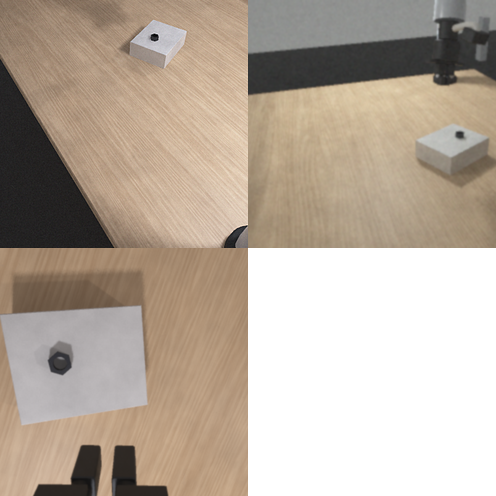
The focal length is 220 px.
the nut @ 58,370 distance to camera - 0.203 m
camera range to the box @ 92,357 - 0.218 m
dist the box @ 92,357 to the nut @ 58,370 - 0.036 m
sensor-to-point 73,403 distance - 0.221 m
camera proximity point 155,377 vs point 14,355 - point 14,355
